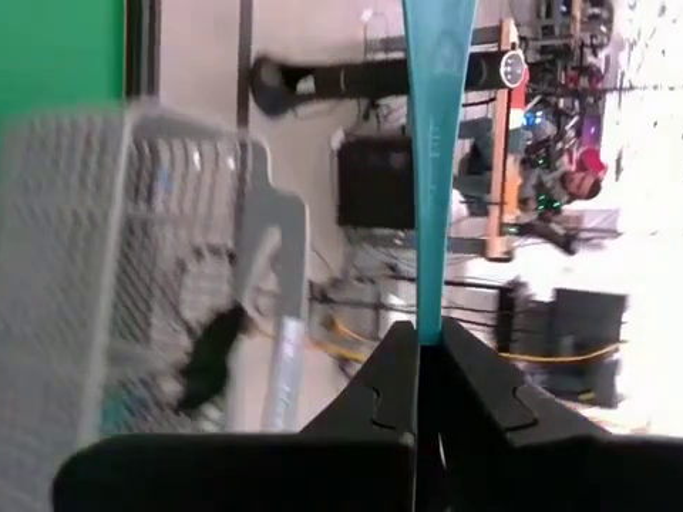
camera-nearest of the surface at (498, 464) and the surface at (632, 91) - The surface at (498, 464).
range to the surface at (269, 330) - 0.32 metres.
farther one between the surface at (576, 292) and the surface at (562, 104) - The surface at (562, 104).
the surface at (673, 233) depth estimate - 2.89 metres.
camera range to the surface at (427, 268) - 0.09 metres.
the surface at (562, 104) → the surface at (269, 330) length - 3.63 metres.
